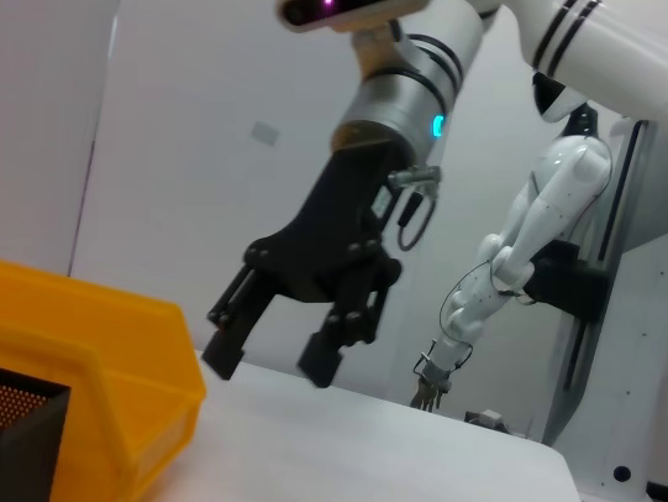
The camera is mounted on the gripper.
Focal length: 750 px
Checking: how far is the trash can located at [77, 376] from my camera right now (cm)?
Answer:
43.7
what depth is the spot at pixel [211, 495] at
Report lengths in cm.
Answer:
54.8
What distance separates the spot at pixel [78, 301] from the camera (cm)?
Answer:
56.6
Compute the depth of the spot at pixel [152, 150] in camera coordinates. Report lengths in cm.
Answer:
86.8
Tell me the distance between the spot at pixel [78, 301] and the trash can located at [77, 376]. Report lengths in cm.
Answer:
14.0
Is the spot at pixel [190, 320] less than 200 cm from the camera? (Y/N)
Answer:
Y.
